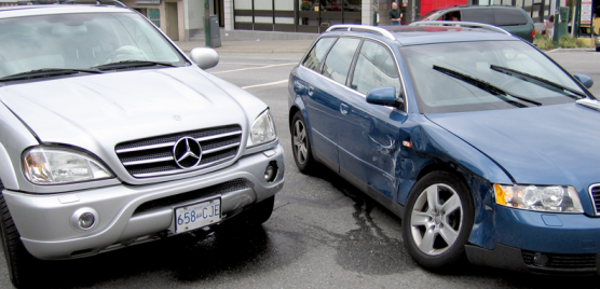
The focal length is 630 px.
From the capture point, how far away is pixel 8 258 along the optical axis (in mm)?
3918

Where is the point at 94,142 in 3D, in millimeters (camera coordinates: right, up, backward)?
(-1152, 9, -3606)

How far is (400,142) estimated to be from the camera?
14.6 ft

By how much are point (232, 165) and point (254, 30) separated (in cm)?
3002

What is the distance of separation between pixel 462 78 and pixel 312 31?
26.5m

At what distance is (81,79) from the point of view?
178 inches

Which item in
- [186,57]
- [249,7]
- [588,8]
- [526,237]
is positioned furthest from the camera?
[249,7]

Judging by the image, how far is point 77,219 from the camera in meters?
3.51

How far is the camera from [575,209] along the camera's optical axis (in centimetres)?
343

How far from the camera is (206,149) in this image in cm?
394

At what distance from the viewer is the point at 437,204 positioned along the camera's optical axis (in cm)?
401

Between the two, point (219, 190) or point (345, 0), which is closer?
point (219, 190)

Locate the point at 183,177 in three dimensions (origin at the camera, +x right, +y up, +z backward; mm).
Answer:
(-690, -196, -3811)

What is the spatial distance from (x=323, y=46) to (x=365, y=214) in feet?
6.42

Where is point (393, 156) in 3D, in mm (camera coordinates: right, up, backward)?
(675, -90, -4564)

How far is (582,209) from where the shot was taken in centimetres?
342

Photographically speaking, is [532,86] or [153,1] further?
[153,1]

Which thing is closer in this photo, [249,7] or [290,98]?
[290,98]

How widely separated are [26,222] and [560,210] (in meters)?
2.93

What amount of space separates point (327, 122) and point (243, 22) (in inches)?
1143

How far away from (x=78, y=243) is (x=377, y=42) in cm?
294

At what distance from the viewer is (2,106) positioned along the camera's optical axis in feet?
13.0

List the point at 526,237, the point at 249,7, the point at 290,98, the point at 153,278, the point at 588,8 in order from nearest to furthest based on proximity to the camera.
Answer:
the point at 526,237 < the point at 153,278 < the point at 290,98 < the point at 588,8 < the point at 249,7
